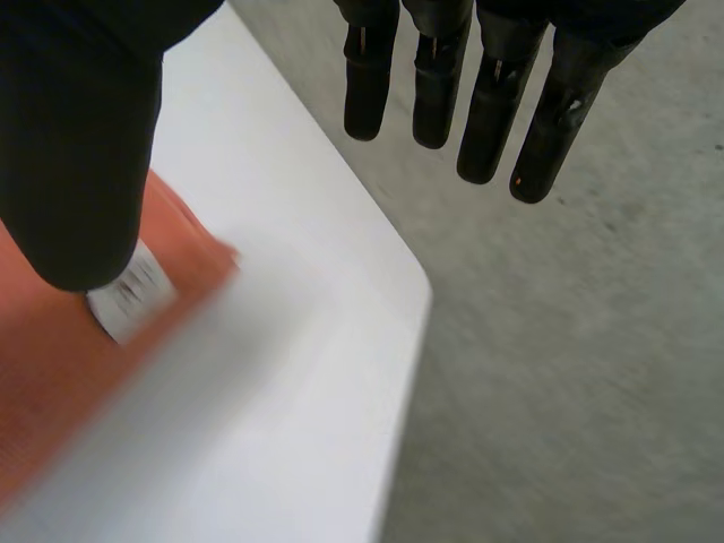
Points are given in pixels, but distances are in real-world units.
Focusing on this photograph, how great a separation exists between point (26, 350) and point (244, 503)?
0.405 feet

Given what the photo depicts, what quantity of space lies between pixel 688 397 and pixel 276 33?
781 millimetres

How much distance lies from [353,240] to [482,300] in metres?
0.26

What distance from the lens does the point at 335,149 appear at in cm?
62.9

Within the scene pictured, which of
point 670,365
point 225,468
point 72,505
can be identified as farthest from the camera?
point 670,365

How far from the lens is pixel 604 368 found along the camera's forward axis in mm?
660

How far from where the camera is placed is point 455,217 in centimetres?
63.3

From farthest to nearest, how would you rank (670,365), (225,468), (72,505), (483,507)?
1. (483,507)
2. (670,365)
3. (225,468)
4. (72,505)

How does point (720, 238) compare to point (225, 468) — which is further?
point (720, 238)

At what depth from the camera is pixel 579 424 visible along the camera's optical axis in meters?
0.71

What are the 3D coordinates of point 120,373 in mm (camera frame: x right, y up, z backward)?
(-111, -50, -207)

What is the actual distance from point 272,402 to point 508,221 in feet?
1.49

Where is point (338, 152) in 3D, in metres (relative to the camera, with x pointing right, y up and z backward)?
(-0.027, 0.165, -0.637)

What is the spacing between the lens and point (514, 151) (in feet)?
1.90

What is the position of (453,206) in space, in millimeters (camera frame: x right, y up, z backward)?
(133, 86, -627)

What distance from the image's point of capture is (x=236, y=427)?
9.58 inches

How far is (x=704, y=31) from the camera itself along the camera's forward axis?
486 mm

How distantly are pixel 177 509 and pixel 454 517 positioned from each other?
799 millimetres

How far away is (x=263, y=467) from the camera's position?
0.24m

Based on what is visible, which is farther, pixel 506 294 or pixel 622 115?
pixel 506 294

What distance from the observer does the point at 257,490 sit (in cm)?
23.3

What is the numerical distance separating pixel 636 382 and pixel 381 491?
1.725 feet

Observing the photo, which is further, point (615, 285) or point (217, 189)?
point (615, 285)
